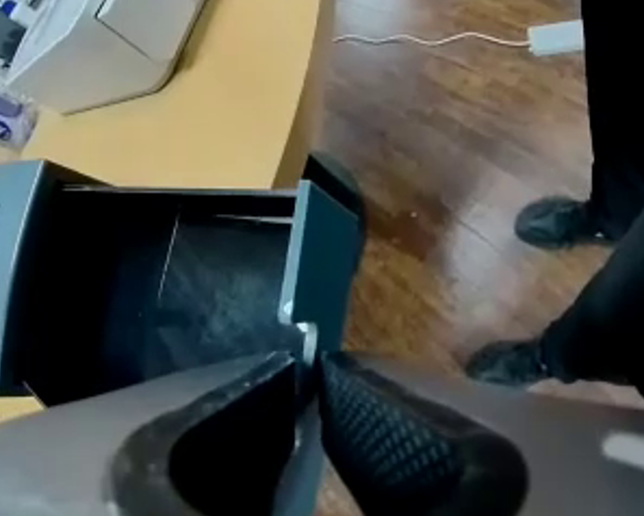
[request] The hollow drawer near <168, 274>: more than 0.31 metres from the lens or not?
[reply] no
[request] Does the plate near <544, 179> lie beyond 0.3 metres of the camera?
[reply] not in frame
